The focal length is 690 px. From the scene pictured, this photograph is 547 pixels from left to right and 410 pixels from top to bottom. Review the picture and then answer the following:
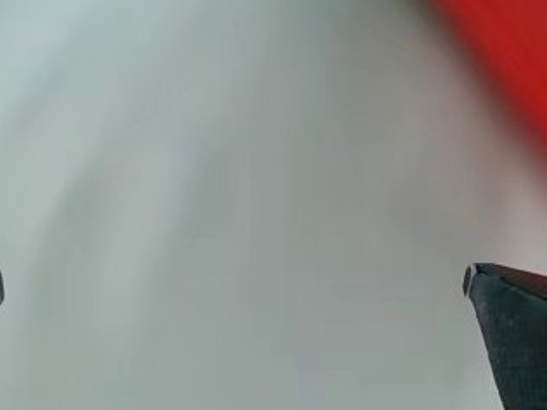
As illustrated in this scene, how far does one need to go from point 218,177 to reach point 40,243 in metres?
0.052

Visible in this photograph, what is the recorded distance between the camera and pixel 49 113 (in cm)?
19.9

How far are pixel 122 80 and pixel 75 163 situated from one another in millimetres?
32

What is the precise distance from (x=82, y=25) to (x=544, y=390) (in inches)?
7.08

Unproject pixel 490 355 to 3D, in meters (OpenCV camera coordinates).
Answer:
(0.031, 0.022, 0.100)

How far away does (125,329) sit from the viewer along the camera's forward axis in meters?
0.166

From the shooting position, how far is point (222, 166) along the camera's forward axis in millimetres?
195

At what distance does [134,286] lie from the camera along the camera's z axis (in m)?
0.173

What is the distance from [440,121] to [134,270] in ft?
0.326

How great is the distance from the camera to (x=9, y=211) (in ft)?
0.595

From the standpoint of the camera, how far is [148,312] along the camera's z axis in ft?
0.556

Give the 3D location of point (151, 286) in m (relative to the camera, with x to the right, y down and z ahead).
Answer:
(-0.031, 0.021, 0.174)

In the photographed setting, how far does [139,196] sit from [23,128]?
42mm

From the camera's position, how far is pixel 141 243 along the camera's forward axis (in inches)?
7.11

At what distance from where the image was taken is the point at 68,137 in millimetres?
196

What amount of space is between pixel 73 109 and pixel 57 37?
0.029 metres

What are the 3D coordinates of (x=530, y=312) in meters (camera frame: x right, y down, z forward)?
(0.032, 0.014, 0.089)

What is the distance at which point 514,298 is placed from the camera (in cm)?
9.3
